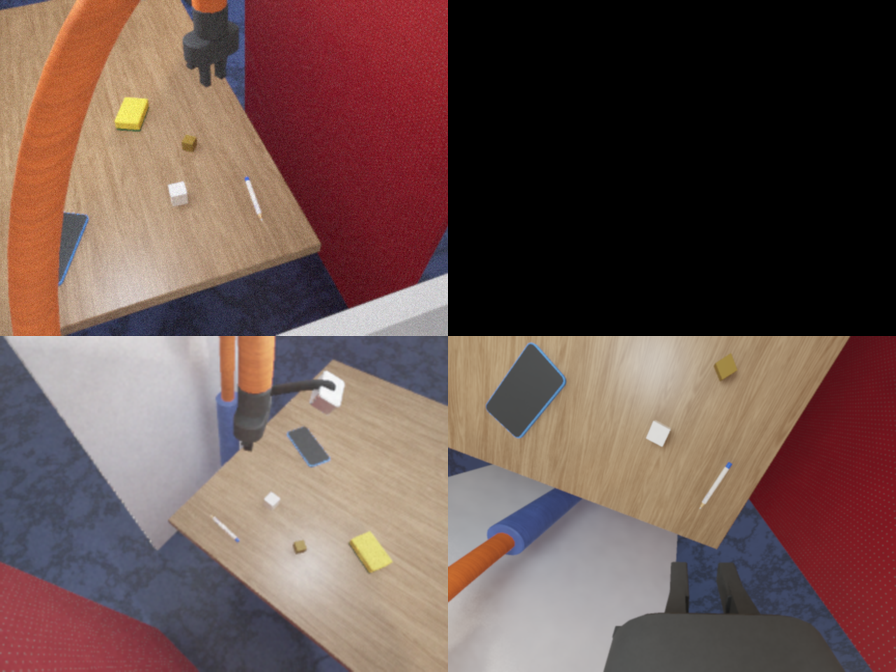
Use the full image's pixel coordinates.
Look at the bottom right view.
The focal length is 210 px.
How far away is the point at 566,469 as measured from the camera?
1.431ft

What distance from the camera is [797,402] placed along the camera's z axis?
36.1cm

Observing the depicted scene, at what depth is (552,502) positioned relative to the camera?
0.628 metres

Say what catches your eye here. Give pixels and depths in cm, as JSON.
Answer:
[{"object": "pen", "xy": [716, 484], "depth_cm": 42.2}, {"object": "cube", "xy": [658, 432], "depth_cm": 36.5}, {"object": "phone", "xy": [526, 391], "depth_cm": 37.1}]

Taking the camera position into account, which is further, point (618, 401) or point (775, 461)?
point (775, 461)

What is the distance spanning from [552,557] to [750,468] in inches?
25.73

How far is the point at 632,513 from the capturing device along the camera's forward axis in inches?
18.59

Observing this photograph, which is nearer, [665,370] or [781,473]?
[665,370]

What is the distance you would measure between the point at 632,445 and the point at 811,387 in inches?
13.04

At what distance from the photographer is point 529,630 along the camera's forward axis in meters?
0.480

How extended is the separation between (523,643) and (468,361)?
0.566 metres

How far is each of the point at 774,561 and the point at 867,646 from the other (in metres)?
1.126

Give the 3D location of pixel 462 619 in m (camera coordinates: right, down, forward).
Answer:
(-0.456, 0.251, 0.451)

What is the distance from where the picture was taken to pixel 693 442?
0.399m

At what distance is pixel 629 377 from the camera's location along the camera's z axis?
360 millimetres

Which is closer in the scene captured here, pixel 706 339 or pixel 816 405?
pixel 706 339

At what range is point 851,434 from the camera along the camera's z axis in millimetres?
610

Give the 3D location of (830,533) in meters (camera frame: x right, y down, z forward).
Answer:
(0.424, 0.080, 0.553)
